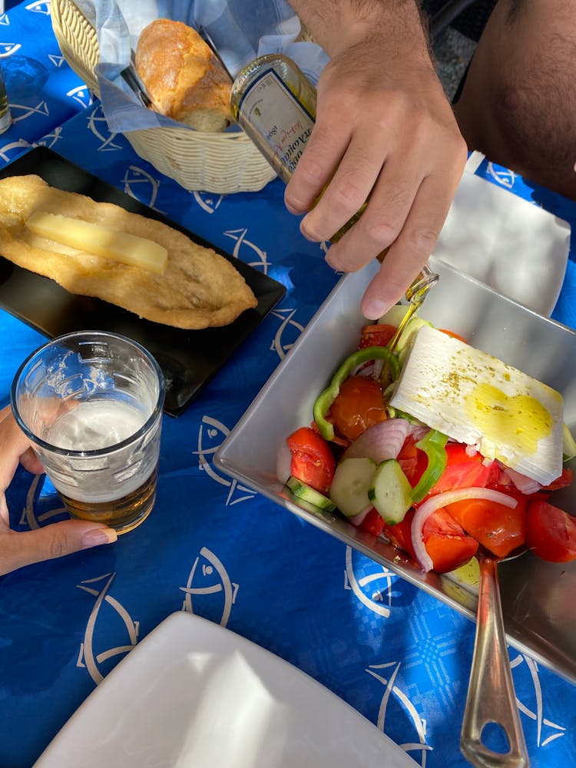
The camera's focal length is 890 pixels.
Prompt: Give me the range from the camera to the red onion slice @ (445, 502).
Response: 0.481 meters from the camera.

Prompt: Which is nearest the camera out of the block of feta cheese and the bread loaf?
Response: It looks like the block of feta cheese is nearer.

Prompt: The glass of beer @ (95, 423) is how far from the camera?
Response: 0.465 meters, roughly.

